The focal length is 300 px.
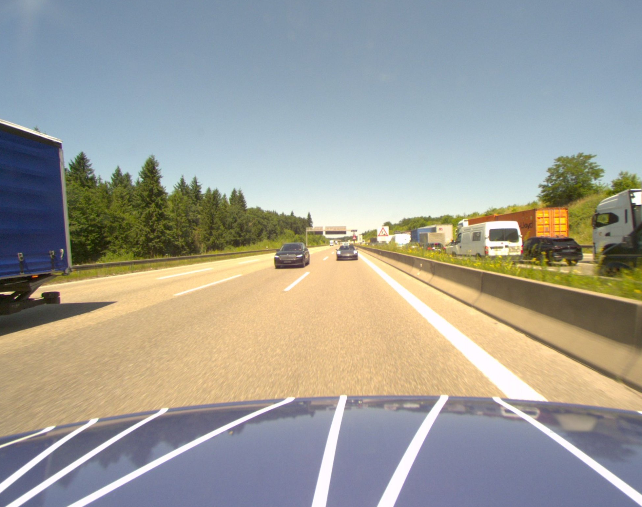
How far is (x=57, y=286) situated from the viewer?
280 inches

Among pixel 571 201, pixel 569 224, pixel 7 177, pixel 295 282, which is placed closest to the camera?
pixel 7 177

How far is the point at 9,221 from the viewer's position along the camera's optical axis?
20.0ft

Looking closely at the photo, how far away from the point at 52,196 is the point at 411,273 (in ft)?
38.2

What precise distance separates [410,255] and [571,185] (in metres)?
41.1

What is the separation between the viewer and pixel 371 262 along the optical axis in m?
22.2

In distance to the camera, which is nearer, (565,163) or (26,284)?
(26,284)

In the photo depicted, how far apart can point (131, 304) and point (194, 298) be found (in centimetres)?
168

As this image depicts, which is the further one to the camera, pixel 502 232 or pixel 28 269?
pixel 502 232

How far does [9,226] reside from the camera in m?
6.12

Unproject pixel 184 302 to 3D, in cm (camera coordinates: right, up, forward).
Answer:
(-409, -147, 951)

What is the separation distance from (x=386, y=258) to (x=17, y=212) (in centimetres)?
1855

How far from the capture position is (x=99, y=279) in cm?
1817

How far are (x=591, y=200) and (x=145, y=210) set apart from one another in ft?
287

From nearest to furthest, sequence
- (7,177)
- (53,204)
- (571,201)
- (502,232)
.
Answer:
1. (7,177)
2. (53,204)
3. (502,232)
4. (571,201)

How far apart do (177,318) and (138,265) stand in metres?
17.4

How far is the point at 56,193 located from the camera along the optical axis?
7.04 m

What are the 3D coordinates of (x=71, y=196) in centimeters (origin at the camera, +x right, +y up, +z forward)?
(-570, 131, 735)

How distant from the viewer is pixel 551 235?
20.7 meters

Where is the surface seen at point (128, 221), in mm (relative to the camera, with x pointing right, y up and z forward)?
(-41818, 7220, 69309)

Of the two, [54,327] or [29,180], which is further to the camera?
[54,327]

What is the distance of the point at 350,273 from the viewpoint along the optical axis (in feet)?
50.3

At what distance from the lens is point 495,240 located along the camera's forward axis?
14.1m
